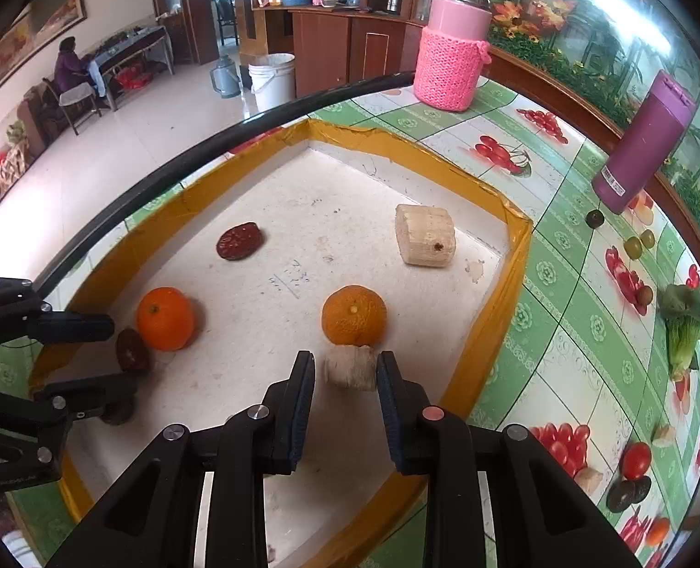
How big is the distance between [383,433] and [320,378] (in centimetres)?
4.3

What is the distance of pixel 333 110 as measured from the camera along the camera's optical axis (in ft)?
0.844

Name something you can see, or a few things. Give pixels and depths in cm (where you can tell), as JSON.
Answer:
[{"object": "leafy vegetable", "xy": [685, 328]}, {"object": "smaller orange", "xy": [354, 315], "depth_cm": 12.8}, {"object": "small pale chunk", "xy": [350, 368], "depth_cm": 12.1}]

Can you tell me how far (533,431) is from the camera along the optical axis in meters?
0.127

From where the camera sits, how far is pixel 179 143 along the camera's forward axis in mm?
1416

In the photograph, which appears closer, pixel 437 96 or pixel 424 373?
pixel 424 373

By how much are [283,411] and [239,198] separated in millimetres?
163

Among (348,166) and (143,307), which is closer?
(143,307)

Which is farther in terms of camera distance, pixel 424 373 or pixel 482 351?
pixel 424 373

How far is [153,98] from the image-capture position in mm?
1842

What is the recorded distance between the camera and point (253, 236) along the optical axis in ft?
0.539

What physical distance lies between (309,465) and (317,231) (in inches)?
5.47

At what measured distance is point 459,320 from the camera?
157 mm

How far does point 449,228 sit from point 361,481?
5.55 inches

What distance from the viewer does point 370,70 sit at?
1054 mm

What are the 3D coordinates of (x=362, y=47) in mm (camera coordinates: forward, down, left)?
(946, -1071, -65)

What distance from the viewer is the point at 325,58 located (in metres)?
1.072

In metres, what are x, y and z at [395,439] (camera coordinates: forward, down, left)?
(0.074, 0.046, -0.014)
